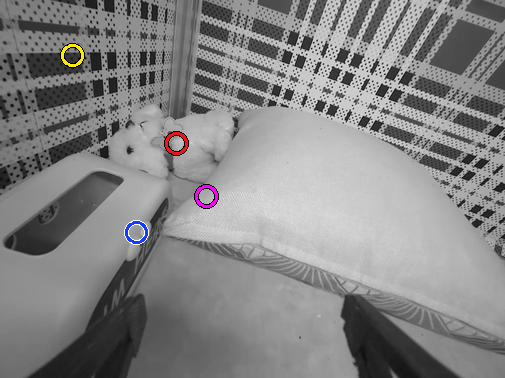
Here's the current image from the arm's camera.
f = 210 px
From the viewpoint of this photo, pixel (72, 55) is 24.6 centimeters away.
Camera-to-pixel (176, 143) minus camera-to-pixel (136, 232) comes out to 16.8 centimeters.
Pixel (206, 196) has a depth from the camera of 22.1 centimeters.
